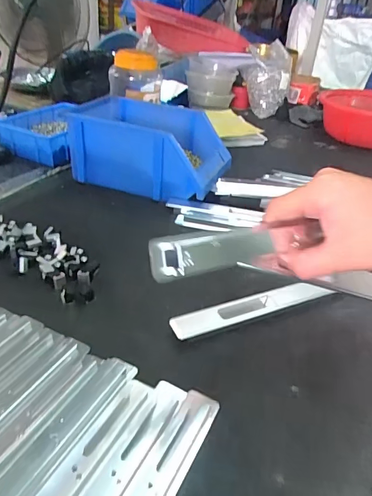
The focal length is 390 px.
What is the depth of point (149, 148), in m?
0.60
